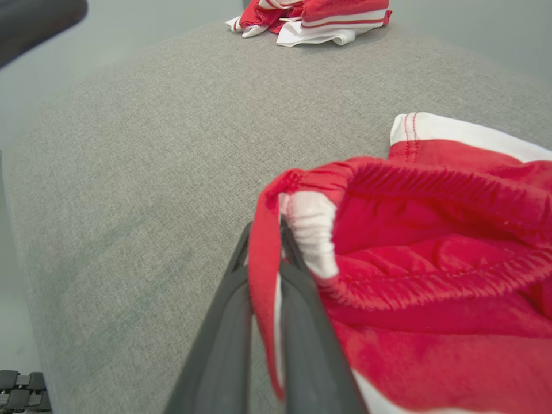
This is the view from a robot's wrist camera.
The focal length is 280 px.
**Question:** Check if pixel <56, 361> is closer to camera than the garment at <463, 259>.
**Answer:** no

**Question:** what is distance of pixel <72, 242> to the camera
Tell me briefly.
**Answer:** From the lens, pixel <72, 242> is about 0.193 m away.

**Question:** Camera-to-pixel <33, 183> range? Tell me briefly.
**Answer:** Looking through the camera, pixel <33, 183> is about 0.234 m away.

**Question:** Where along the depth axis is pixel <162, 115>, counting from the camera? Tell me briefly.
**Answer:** By my estimate, pixel <162, 115> is 0.255 m from the camera.

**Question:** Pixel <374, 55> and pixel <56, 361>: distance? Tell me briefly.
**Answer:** The distance from pixel <374, 55> to pixel <56, 361> is 0.367 m.

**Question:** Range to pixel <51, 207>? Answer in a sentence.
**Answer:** Relative to the camera, pixel <51, 207> sits at a depth of 0.215 m.

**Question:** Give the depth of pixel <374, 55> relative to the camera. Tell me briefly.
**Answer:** The depth of pixel <374, 55> is 0.296 m.

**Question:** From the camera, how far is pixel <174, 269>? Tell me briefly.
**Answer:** Pixel <174, 269> lies at roughly 0.171 m from the camera.

